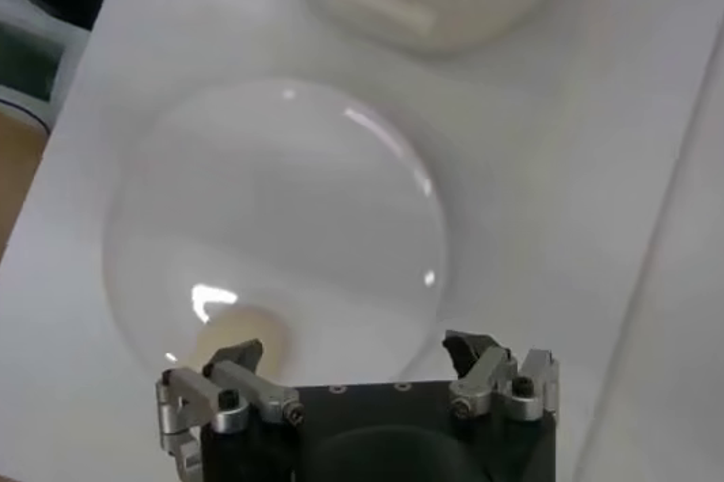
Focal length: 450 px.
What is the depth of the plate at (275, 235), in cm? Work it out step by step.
True span ≈ 31.4 cm
Edge pixels: (109, 221), (444, 240)
Span in pixels = sqrt((444 - 109)^2 + (240 - 221)^2) = 336 px
Depth = focal length * true span / span in pixels = 450 * 31.4 / 336 = 42.1 cm
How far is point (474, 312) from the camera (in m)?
0.445
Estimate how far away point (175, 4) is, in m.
0.419
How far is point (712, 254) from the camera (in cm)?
46.9
